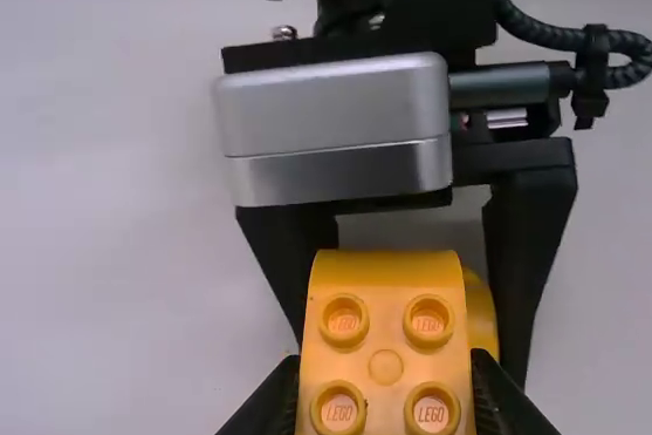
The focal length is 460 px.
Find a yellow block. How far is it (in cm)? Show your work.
Position in the image: (385, 422)
Endpoints: (301, 370), (469, 370)
Size in the image = 469 - 301 = 168 px
Actual size ~ 3.1 cm
Distance = focal length * actual size / size in the image = 460 * 3.1 / 168 = 8.5 cm
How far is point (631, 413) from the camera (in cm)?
16.2
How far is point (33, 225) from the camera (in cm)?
23.1
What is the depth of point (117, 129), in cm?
26.8
